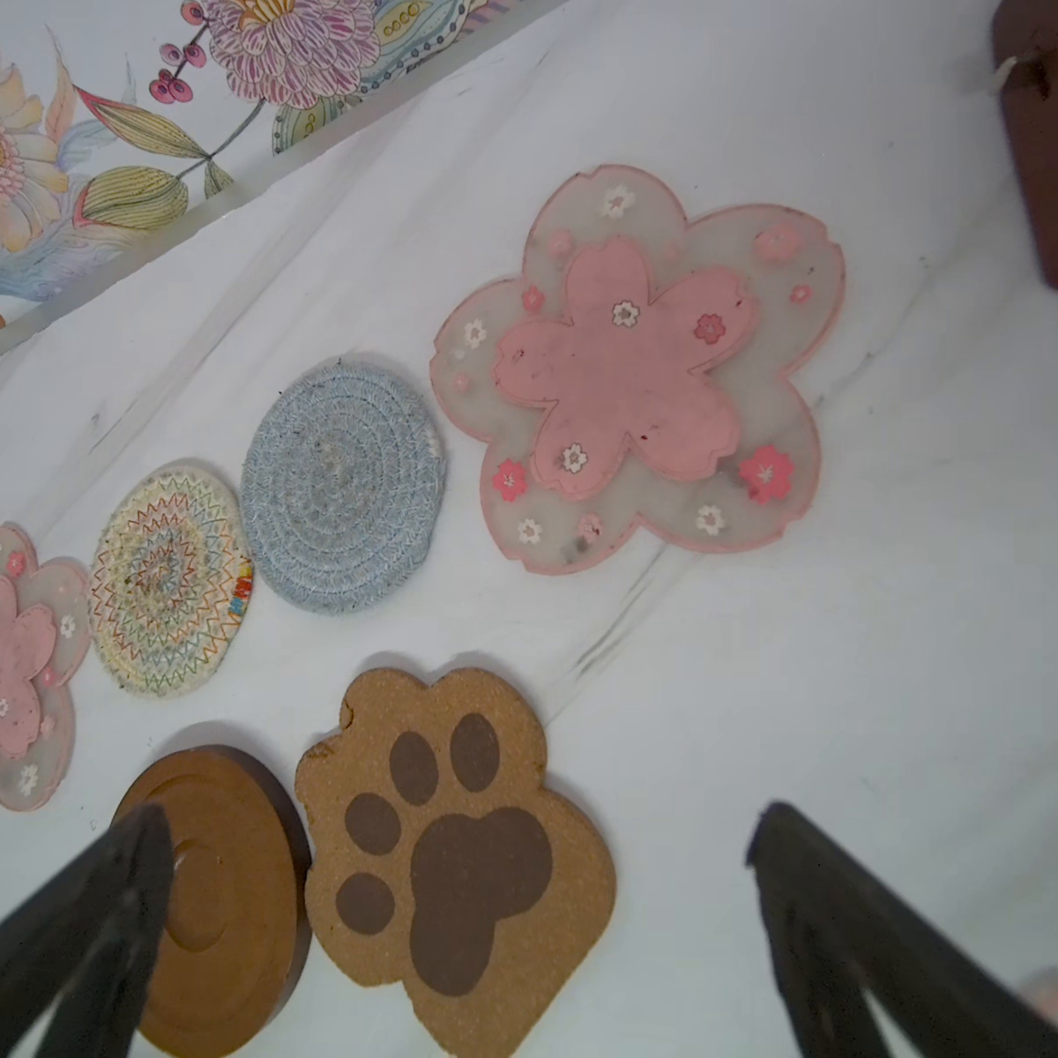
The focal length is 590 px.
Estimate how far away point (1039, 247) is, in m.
0.18
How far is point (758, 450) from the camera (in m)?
0.20
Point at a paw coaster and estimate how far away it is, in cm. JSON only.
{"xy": [457, 843], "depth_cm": 21.4}
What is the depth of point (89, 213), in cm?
37.0
